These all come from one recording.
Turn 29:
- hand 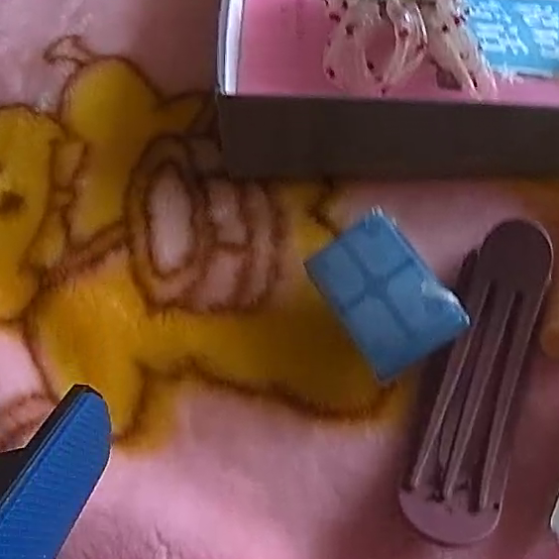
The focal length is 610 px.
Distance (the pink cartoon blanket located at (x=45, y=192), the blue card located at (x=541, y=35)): 26 centimetres
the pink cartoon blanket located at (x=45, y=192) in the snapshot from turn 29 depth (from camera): 21 centimetres
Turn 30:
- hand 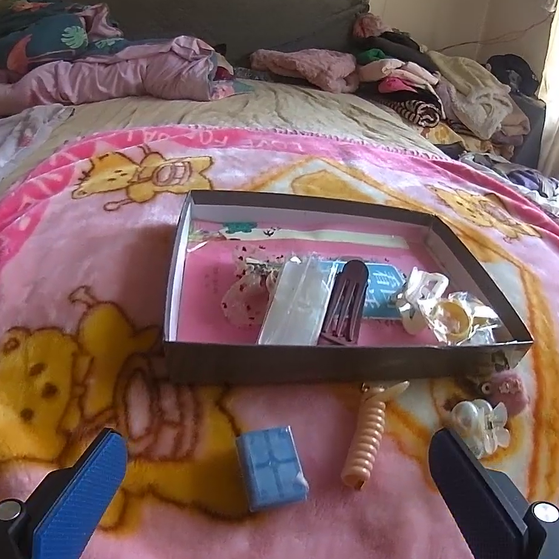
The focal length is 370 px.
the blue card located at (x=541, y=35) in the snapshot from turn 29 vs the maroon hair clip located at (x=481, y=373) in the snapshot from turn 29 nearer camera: The maroon hair clip
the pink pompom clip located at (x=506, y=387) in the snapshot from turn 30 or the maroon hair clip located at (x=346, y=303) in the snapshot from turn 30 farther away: The maroon hair clip
